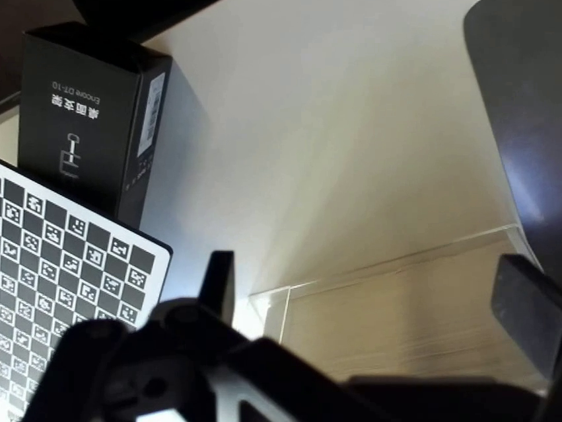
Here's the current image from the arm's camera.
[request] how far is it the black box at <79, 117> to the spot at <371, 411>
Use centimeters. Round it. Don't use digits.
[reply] Thirty-three centimetres
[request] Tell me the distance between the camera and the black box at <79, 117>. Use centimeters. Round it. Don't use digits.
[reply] Thirty-five centimetres
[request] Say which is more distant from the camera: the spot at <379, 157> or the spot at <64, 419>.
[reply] The spot at <379, 157>
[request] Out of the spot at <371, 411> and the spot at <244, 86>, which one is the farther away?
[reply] The spot at <244, 86>
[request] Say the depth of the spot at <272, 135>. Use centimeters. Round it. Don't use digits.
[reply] Forty-one centimetres
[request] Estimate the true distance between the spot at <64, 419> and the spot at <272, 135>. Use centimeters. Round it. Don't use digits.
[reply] Thirty-four centimetres
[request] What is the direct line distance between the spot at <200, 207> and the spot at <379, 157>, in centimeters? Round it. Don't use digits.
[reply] Seventeen centimetres
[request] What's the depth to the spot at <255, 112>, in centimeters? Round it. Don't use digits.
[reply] Forty centimetres
